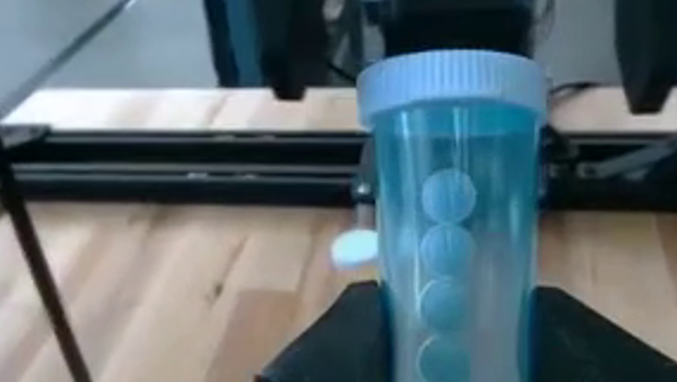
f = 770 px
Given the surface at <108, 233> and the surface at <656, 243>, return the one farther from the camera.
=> The surface at <108, 233>
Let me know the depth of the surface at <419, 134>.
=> 108 millimetres
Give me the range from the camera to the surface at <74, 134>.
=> 622 millimetres
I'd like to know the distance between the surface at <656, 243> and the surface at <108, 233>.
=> 361 millimetres
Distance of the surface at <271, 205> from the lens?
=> 543 millimetres
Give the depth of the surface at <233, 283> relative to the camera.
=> 476 millimetres
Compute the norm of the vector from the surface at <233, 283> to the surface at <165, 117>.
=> 230 millimetres
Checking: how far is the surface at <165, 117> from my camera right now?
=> 656 millimetres
